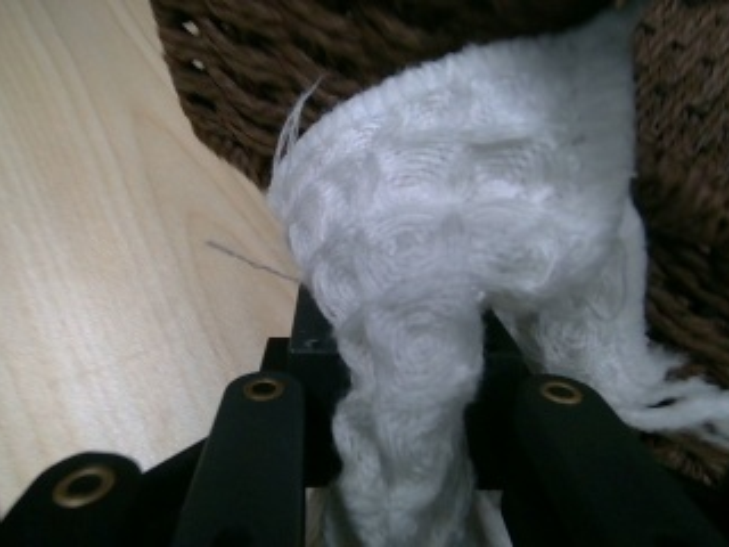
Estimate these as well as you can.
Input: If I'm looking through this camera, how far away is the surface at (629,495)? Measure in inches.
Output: 2.1 inches
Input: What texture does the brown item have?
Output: Woven or knitted
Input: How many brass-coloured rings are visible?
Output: Three
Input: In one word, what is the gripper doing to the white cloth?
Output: Grasping
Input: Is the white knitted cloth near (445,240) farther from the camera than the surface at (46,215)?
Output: nope
